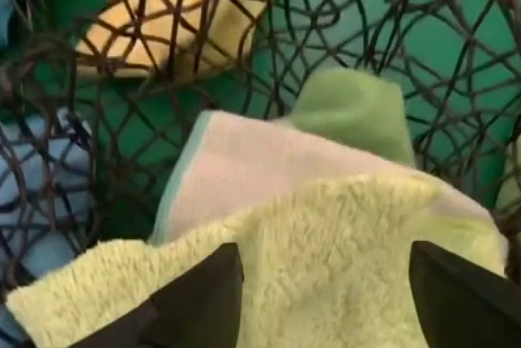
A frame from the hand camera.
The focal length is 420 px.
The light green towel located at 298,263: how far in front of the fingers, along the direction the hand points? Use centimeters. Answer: 3
